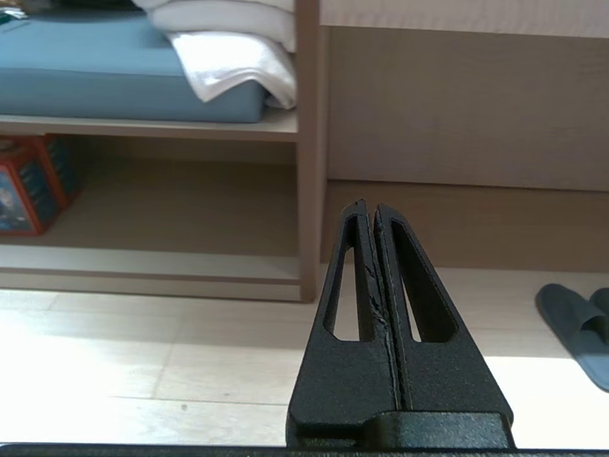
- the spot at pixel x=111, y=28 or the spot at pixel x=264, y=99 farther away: spot at pixel x=111, y=28
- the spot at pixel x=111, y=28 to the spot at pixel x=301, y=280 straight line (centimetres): 63.1
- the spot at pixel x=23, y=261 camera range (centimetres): 98.3
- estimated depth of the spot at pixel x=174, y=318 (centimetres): 93.9
